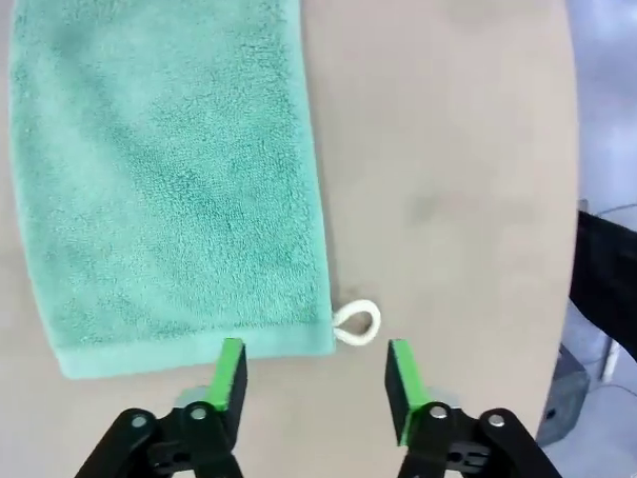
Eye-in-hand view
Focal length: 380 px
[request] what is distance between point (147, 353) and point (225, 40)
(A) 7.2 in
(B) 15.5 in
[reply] A
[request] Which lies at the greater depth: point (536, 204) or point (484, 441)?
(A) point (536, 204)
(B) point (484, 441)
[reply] A
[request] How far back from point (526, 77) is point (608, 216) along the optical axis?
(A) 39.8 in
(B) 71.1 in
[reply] A
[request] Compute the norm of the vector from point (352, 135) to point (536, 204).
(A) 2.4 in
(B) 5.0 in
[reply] B
